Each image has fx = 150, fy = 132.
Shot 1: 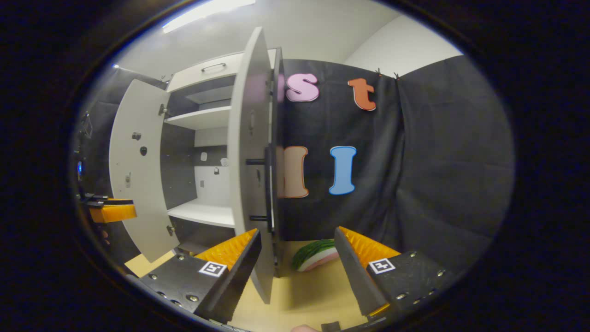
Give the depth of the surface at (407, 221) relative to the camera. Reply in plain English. Along the camera's viewing axis, the surface at (407, 221) is 702 mm out.
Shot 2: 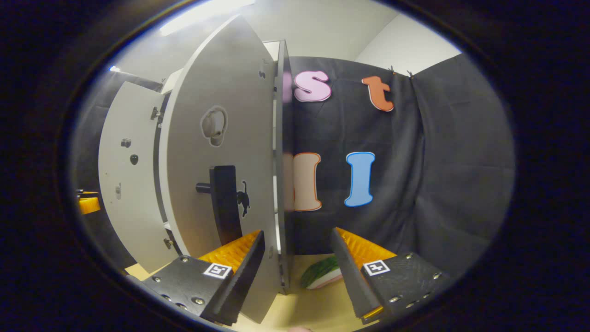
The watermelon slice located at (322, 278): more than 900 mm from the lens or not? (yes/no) no
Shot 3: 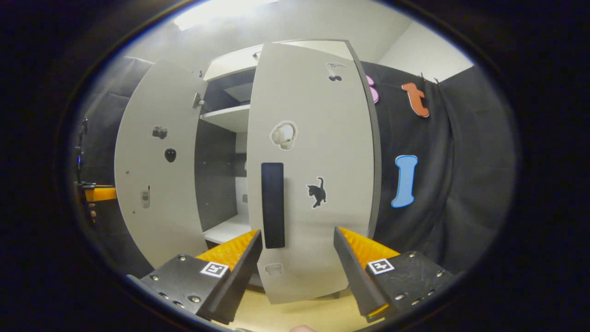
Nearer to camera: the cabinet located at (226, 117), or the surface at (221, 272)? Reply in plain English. Depth-wise, of the cabinet located at (226, 117) and the surface at (221, 272), the nearer is the surface at (221, 272).
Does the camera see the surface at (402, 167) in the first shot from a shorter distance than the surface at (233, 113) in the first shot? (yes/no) no
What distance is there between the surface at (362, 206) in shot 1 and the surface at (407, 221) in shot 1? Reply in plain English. In the real scene, the surface at (362, 206) in shot 1 and the surface at (407, 221) in shot 1 are separated by 349 mm, point to point.
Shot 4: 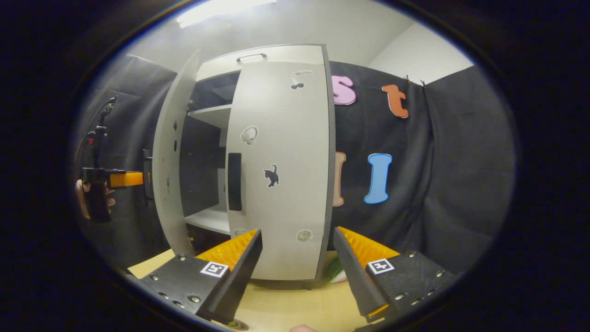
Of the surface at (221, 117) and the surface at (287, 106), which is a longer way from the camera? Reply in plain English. Comparing the surface at (287, 106) and the surface at (221, 117), the more distant object is the surface at (221, 117).
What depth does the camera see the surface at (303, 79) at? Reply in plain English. The photo places the surface at (303, 79) at a depth of 344 mm.
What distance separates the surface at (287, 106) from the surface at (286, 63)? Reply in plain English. The distance separating the surface at (287, 106) and the surface at (286, 63) is roughly 182 mm.
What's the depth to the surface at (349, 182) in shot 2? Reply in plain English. The z-distance from the camera to the surface at (349, 182) in shot 2 is 699 mm.
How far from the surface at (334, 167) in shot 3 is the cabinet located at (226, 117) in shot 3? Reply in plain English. distance from the cabinet located at (226, 117) in shot 3 to the surface at (334, 167) in shot 3 is roughly 391 mm
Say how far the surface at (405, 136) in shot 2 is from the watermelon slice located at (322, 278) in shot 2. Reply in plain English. A string stretched from the surface at (405, 136) in shot 2 to the watermelon slice located at (322, 278) in shot 2 would measure 938 mm.
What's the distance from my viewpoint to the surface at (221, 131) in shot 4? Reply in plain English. The photo places the surface at (221, 131) in shot 4 at a depth of 687 mm.
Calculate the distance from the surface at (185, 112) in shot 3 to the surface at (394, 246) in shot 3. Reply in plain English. Taking depth into account, the surface at (185, 112) in shot 3 and the surface at (394, 246) in shot 3 are 1226 mm apart.
